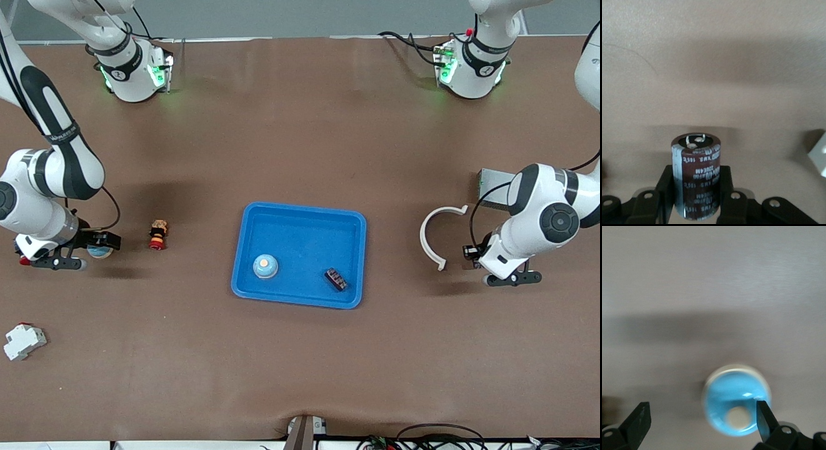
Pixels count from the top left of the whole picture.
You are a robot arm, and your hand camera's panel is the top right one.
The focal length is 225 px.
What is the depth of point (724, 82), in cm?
15.9
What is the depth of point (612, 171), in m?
0.177
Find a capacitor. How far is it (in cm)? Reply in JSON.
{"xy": [696, 175], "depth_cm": 12.9}
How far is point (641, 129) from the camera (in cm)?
16.8
